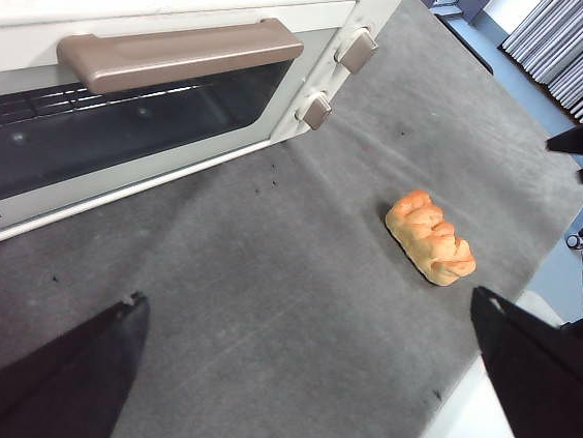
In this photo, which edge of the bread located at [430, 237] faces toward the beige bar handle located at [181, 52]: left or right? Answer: left
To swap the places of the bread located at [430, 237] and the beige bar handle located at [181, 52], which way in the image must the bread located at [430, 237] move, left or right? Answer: left
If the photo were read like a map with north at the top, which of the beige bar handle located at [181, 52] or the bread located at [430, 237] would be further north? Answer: the beige bar handle
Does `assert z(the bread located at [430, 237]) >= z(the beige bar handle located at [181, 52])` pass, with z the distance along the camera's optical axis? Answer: yes
